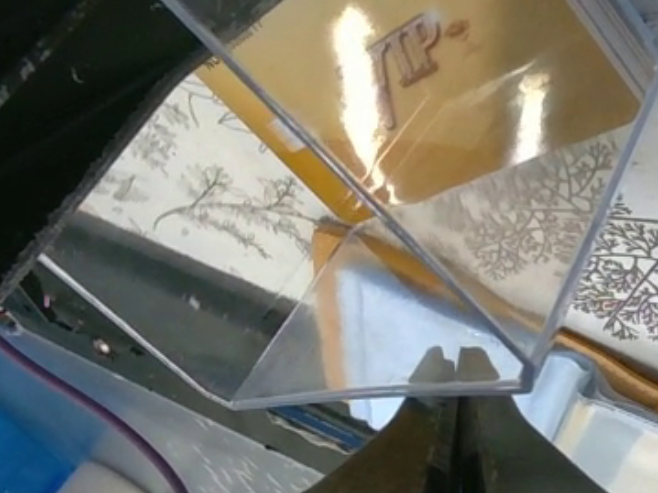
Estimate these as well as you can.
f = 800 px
Operator: Any idea how far the gold card seen at (451, 41) is from pixel (563, 193)? Round it. Spell it out.
Robot: Three centimetres
Operator: the depth at the gold card seen at (451, 41)? Round it. Spell it out.
Robot: Thirteen centimetres
Operator: Distance from camera: which is greater, pixel (545, 261) or pixel (473, 464)?
Robot: Pixel (545, 261)
Operator: depth check: pixel (22, 251) vs pixel (644, 160), which is farther
Robot: Pixel (644, 160)
Operator: What's the as-the-crow-flies distance from pixel (642, 68) to pixel (508, 52)? Round it. Spell it out.
Robot: Two centimetres
Operator: How far does the camera sit from pixel (642, 68)? Round it. Spell it out.
Robot: Twelve centimetres
